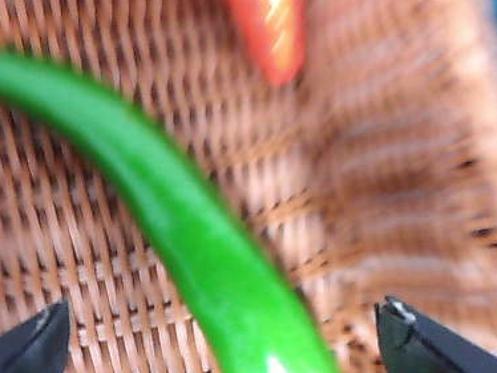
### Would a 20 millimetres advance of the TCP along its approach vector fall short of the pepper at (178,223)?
Yes.

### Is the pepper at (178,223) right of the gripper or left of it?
Pretty sure it's left.

